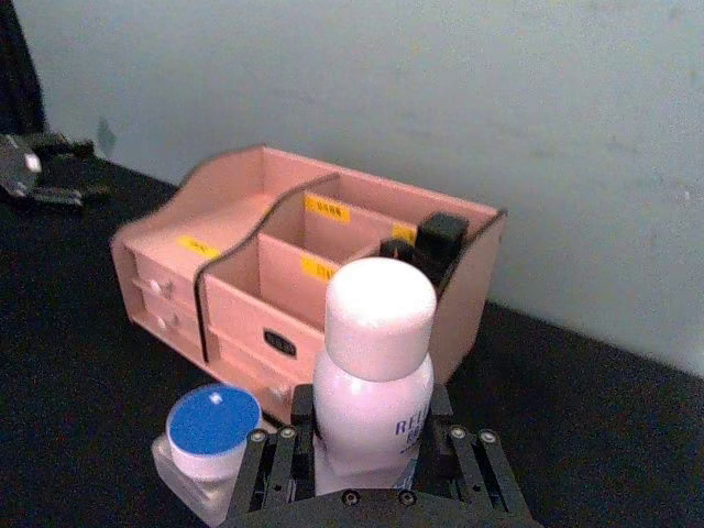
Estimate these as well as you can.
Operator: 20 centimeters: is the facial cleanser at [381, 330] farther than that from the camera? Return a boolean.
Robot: false
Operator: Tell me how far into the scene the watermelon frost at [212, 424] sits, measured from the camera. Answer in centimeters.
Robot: about 24.9 centimeters
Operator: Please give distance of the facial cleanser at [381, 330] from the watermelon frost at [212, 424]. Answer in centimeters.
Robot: about 17.4 centimeters
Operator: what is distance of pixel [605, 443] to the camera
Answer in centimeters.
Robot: about 31.9 centimeters
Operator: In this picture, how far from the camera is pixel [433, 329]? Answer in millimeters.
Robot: about 284 millimeters
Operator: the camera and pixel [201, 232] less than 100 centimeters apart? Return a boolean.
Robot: true
